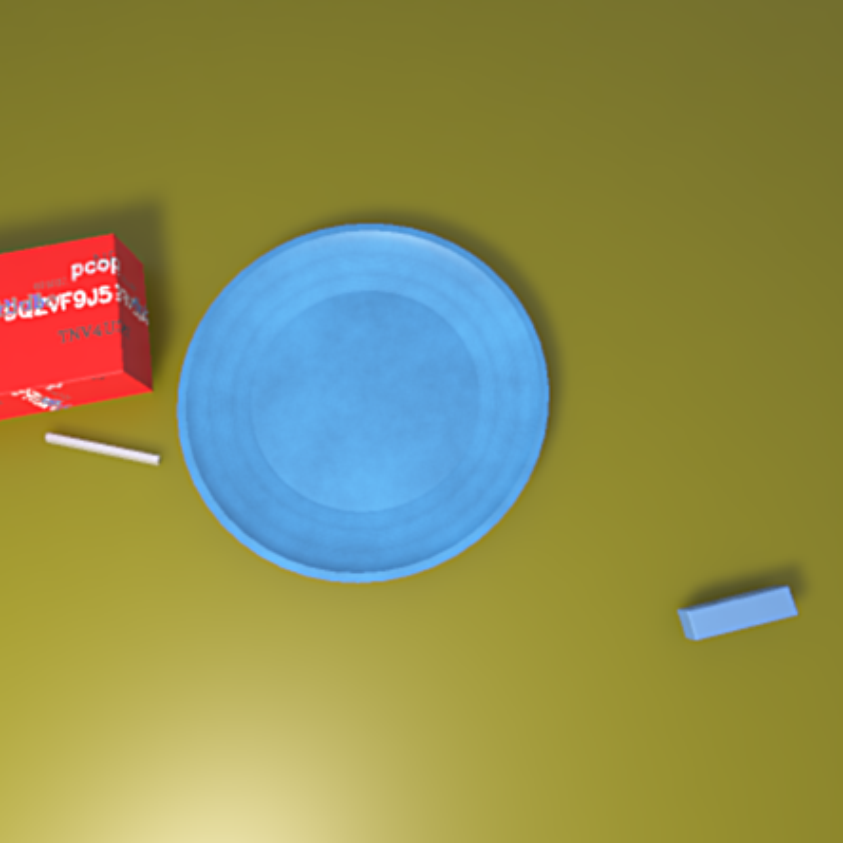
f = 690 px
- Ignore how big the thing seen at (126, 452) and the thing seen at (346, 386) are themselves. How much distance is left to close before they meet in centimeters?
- around 2.2 cm
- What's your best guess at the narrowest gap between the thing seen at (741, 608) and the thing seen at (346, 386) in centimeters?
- around 11.2 cm
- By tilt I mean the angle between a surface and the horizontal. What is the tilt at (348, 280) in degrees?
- around 17°
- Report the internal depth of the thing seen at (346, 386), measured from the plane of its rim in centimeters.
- around 1.4 cm
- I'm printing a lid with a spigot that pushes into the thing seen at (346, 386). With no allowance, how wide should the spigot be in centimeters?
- around 21.7 cm
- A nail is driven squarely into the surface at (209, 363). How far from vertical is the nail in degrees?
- around 24°
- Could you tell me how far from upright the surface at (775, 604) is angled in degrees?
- around 90°
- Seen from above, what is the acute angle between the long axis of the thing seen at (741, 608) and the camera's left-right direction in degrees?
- around 13°
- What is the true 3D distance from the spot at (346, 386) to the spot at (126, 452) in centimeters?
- around 14.1 cm
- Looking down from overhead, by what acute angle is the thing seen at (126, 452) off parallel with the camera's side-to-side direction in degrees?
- around 12°
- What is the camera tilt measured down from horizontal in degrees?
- around 77°
